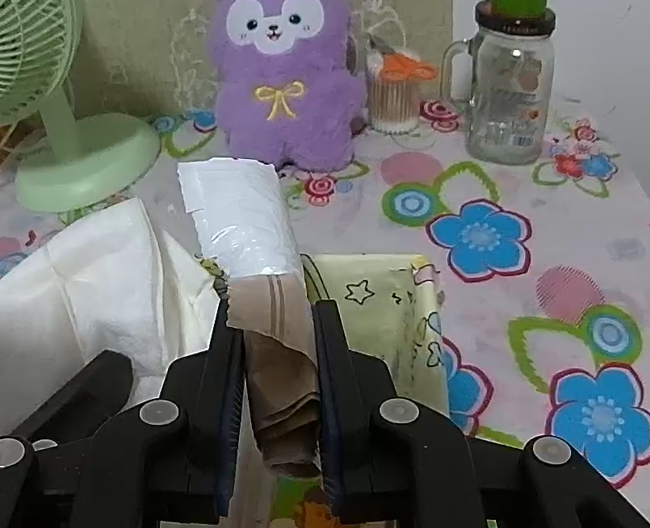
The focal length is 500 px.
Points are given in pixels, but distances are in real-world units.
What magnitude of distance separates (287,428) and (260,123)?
36.5 centimetres

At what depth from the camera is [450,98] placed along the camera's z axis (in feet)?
1.763

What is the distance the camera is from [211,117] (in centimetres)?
55.3

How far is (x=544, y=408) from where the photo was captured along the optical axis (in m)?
0.273

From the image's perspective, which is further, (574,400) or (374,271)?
(574,400)

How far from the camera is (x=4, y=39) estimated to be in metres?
0.285

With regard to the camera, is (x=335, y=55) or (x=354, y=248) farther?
(x=335, y=55)

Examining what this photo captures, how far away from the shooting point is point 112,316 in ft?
0.438

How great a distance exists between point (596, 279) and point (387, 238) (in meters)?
0.169

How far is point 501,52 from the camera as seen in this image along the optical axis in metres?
0.374

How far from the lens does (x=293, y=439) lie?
10.1 centimetres

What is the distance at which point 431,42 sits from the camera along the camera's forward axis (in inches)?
19.95

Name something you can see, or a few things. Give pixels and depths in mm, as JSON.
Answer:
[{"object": "beige-and-white packet", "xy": [255, 250], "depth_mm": 122}]

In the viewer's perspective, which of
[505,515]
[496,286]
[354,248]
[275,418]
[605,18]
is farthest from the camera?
[605,18]

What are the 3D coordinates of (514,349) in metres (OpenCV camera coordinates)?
(0.123, 0.058, 0.305)

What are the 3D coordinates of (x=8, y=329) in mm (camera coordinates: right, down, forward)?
(-93, 23, 126)

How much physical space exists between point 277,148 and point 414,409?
1.260 feet

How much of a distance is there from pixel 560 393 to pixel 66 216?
0.446 metres
